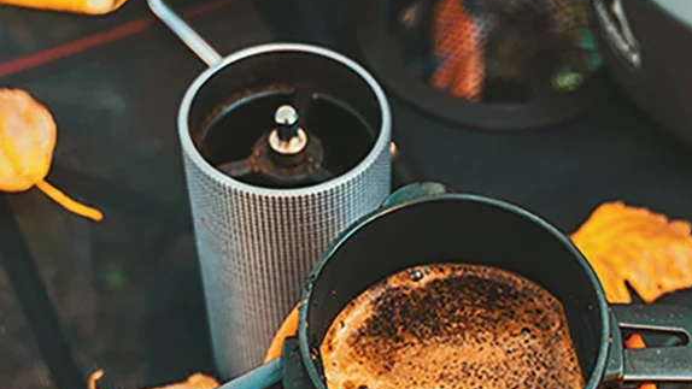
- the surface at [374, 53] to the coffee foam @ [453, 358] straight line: 269mm.
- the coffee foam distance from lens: 496mm.
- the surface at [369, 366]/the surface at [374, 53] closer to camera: The surface at [369, 366].
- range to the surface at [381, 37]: 734mm.
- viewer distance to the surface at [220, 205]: 553mm.
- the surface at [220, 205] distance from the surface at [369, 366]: 96mm.
